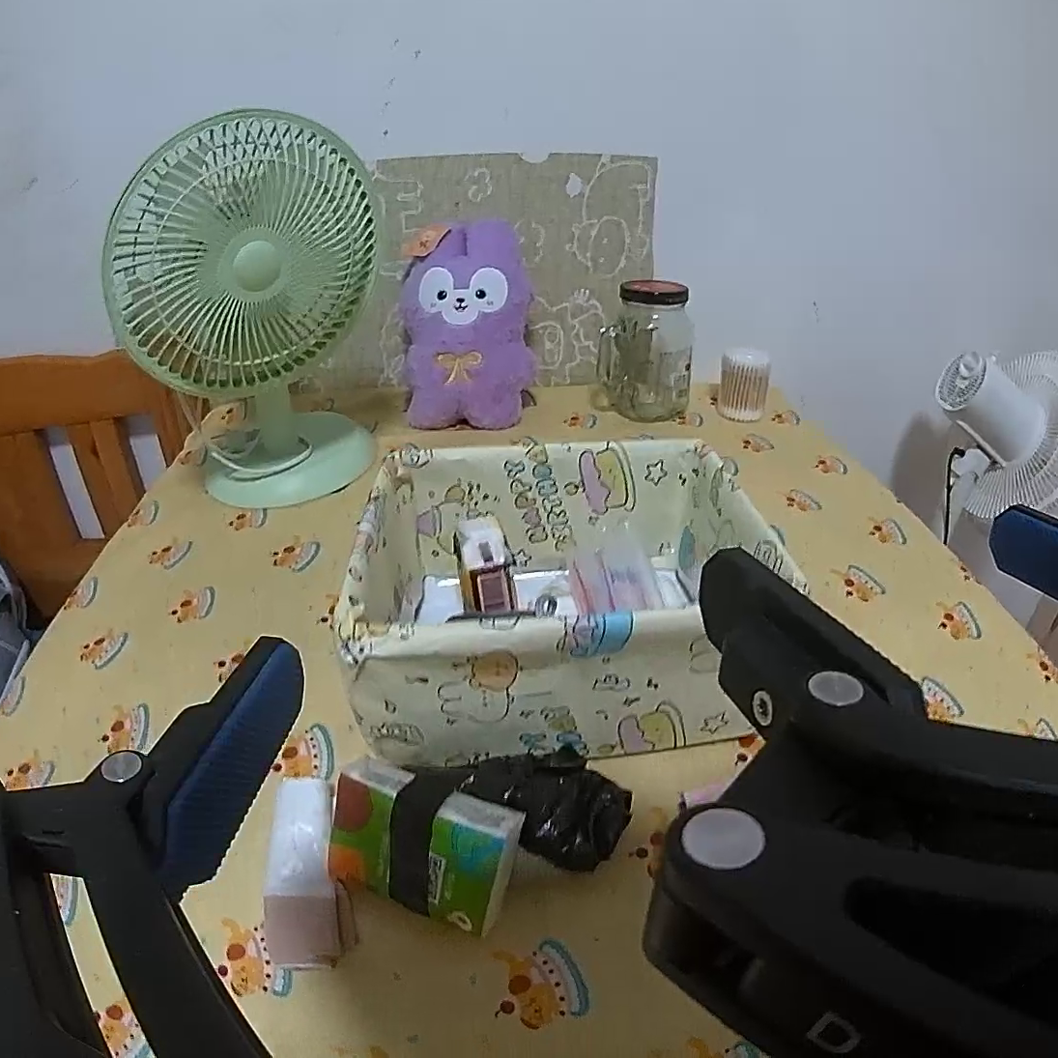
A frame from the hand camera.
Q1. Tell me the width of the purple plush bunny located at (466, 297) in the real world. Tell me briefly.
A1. 4.8 inches, roughly.

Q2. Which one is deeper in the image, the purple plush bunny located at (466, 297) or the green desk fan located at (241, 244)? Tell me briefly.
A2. The purple plush bunny sits farther back.

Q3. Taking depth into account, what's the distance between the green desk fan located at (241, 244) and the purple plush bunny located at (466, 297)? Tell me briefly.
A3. My estimate is 10.6 inches.

